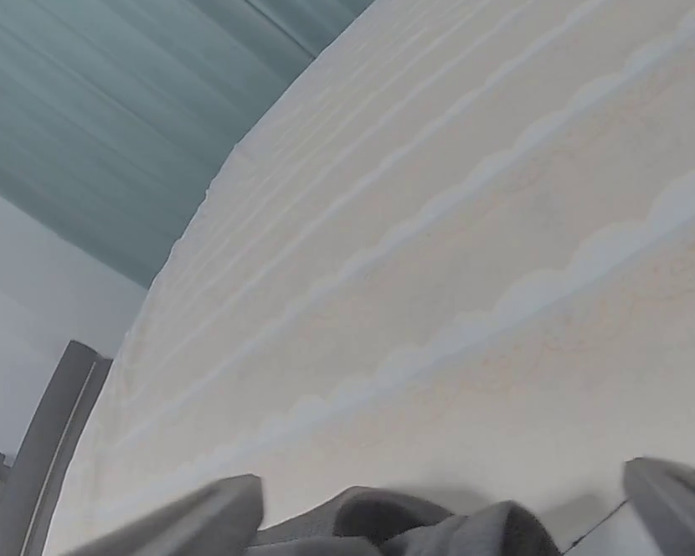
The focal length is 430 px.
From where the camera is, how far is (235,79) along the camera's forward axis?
1528mm

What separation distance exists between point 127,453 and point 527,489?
0.443m

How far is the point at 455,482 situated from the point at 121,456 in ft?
1.443

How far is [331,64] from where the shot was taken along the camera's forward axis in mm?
799

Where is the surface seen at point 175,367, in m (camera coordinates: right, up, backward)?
(-0.174, -0.089, -0.429)

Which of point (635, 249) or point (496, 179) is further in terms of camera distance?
point (496, 179)

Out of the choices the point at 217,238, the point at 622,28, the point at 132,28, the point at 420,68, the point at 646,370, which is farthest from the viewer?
the point at 132,28

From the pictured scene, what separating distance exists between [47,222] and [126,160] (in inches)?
27.63

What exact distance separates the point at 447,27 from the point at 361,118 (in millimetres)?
118

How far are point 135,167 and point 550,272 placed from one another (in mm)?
2046

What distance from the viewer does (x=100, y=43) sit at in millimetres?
1450

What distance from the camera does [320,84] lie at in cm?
73.3

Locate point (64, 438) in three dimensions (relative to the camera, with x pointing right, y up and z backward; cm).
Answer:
(-133.7, -73.6, -183.5)

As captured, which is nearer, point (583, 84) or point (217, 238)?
point (583, 84)

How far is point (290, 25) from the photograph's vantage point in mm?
1371

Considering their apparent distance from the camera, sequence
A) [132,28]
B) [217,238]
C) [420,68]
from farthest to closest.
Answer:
[132,28], [217,238], [420,68]

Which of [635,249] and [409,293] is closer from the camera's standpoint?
[635,249]

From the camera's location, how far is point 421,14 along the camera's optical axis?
0.469 meters

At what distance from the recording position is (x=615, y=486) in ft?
0.259

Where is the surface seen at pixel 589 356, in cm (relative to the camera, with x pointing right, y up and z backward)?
(6.2, -2.1, -10.0)

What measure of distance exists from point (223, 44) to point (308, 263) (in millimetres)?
1470

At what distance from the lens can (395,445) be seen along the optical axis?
140 mm

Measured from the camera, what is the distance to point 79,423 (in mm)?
1891
